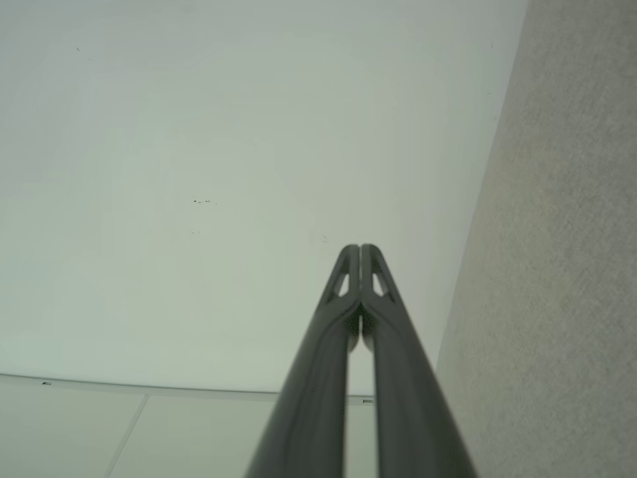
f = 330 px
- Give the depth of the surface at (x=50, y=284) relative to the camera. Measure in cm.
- 92.7 centimeters
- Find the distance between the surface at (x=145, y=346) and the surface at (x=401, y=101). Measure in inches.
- 40.2 inches
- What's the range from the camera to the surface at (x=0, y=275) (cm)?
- 91.7 centimeters
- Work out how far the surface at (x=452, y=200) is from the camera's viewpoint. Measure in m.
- 0.610 meters
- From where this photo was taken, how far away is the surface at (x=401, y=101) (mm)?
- 518 millimeters
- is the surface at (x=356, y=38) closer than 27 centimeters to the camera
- no
